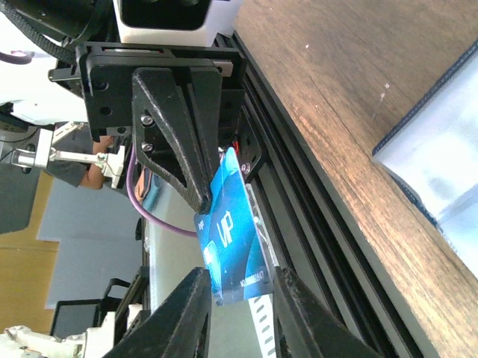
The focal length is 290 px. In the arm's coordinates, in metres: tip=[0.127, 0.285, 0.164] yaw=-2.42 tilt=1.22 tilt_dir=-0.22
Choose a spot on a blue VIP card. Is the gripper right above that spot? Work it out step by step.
Blue VIP card: pixel (233, 256)
Where the gripper would land: (267, 285)
Gap right in the image ≈ -0.023 m
Gap up in the image ≈ 0.013 m
Image right, in the arm's axes = (cos(yaw), sin(yaw)) = (cos(-2.42), sin(-2.42)) = (-0.751, -0.661)
Image up, in the arm's axes = (-sin(yaw), cos(yaw)) = (0.661, -0.751)
Move = gap right × image right + gap up × image up = -0.023 × (-0.751, -0.661) + 0.013 × (0.661, -0.751) = (0.026, 0.005) m
Goal = tip + move = (0.127, 0.285) + (0.026, 0.005) = (0.153, 0.290) m
Distance to move = √(0.026² + 0.005²) = 0.026 m
Lined up (within 0.02 m)? 0.026 ≥ 0.02, so no
